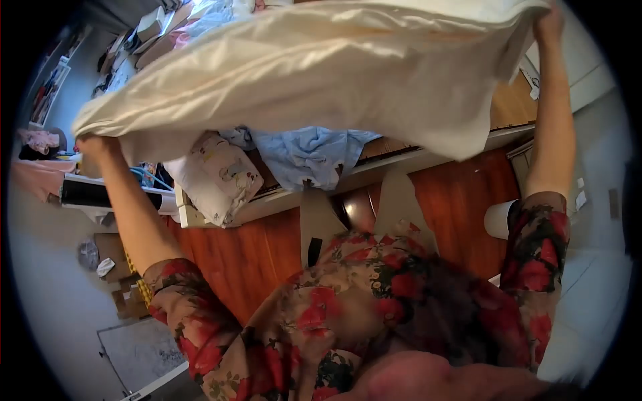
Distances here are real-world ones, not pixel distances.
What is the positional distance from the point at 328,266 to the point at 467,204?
3.207 feet

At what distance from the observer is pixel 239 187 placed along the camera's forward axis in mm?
625

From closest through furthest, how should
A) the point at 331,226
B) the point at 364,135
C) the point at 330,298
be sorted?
1. the point at 330,298
2. the point at 331,226
3. the point at 364,135

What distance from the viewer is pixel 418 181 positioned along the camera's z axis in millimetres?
1056

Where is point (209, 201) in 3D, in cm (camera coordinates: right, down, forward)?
(-38.1, -2.4, 60.9)

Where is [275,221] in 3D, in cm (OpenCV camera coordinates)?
(-30.3, 7.8, 126.5)

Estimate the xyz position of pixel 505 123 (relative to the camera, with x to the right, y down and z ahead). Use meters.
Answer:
(0.833, -0.391, 0.603)

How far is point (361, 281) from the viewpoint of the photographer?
31.9 cm

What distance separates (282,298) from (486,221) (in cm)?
117.0

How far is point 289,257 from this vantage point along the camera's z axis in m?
1.250

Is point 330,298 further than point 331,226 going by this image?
No

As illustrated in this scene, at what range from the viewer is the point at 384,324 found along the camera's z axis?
0.228 m

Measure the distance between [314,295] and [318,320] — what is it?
4.9cm

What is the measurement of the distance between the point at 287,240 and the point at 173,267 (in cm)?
108.8

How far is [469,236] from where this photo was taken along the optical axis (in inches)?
36.53

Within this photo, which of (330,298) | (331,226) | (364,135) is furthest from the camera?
(364,135)

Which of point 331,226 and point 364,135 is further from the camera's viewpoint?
point 364,135

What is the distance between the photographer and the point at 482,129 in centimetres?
45.6

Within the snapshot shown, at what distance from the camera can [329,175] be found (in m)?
0.704

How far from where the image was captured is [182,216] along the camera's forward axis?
0.758 meters

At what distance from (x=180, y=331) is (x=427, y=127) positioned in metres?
0.685

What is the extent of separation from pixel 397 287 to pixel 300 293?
0.153 meters
